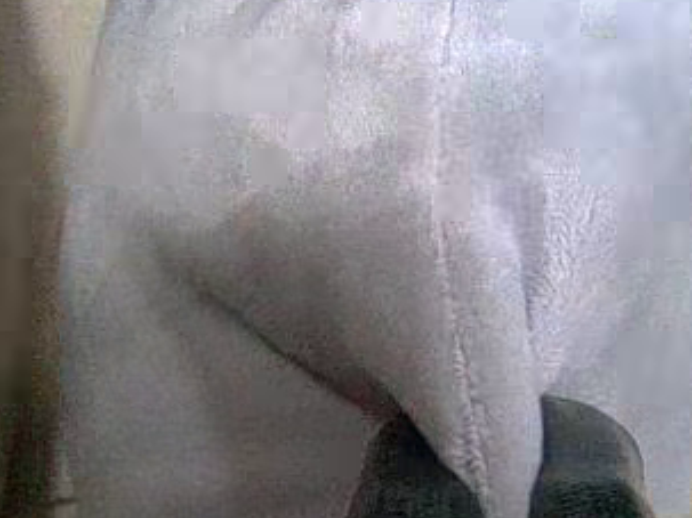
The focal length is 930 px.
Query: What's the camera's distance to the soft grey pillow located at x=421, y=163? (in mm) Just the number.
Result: 86
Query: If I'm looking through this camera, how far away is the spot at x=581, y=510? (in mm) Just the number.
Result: 67
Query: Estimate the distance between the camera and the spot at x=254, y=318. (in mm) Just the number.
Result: 110
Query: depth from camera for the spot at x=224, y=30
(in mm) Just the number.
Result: 127
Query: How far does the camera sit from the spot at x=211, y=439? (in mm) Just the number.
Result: 122
